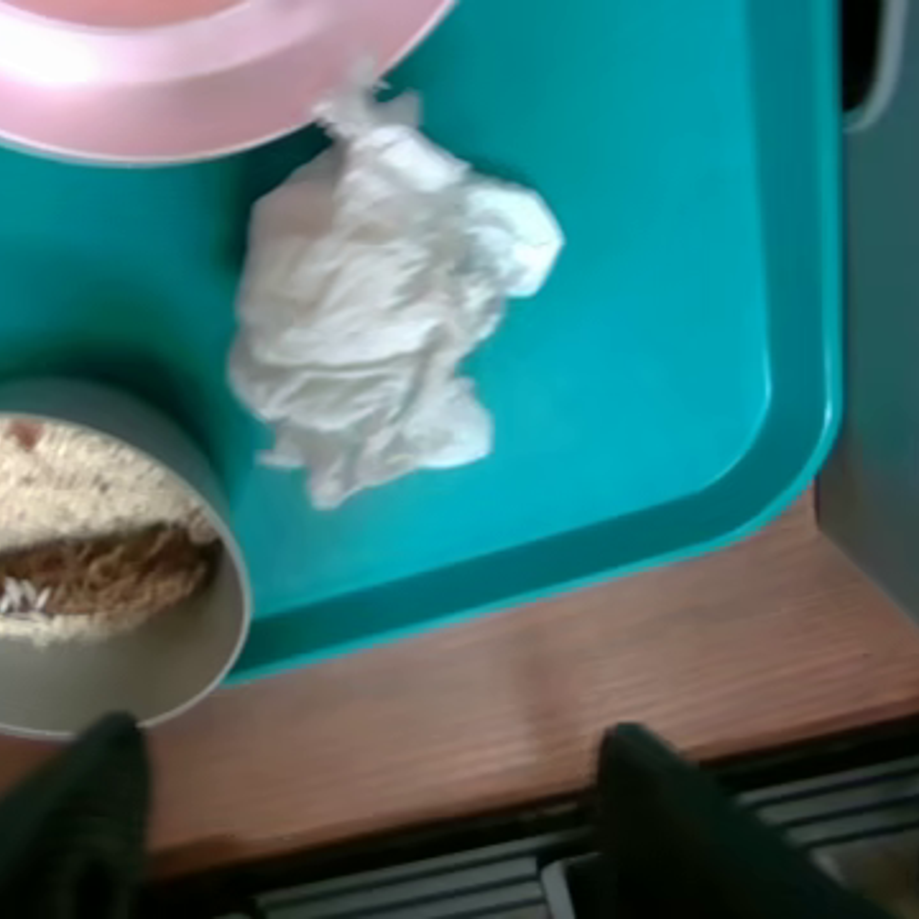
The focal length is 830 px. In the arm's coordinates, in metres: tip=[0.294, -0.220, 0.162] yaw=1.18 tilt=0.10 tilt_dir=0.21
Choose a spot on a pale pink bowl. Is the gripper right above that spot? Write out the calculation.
Pale pink bowl: pixel (98, 80)
Spot straight below the gripper: (345, 357)
Error right in the picture ≈ -0.056 m
Error up in the picture ≈ 0.055 m
Picture right, in the arm's axes = (cos(yaw), sin(yaw)) = (cos(1.18), sin(1.18)) = (0.381, 0.925)
Picture up, in the arm's axes = (-sin(yaw), cos(yaw)) = (-0.925, 0.381)
Move = error right · picture right + error up · picture up = -0.056 · (0.381, 0.925) + 0.055 · (-0.925, 0.381) = (-0.072, -0.031) m
Goal = tip + move = (0.294, -0.220) + (-0.072, -0.031) = (0.222, -0.251) m
Distance to move = √((-0.072)² + (-0.031)²) = 0.078 m
Lined up (within 0.02 m)? 0.078 ≥ 0.02, so no
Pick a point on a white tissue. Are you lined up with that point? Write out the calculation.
White tissue: pixel (399, 241)
Spot straight below the gripper: (345, 357)
Error right in the picture ≈ 0.012 m
Error up in the picture ≈ 0.026 m
Picture right, in the arm's axes = (cos(yaw), sin(yaw)) = (cos(1.18), sin(1.18)) = (0.381, 0.925)
Picture up, in the arm's axes = (-sin(yaw), cos(yaw)) = (-0.925, 0.381)
Move = error right · picture right + error up · picture up = 0.012 · (0.381, 0.925) + 0.026 · (-0.925, 0.381) = (-0.019, 0.021) m
Goal = tip + move = (0.294, -0.220) + (-0.019, 0.021) = (0.275, -0.199) m
Distance to move = √((-0.019)² + 0.021²) = 0.028 m
Lined up (within 0.02 m)? 0.028 ≥ 0.02, so no
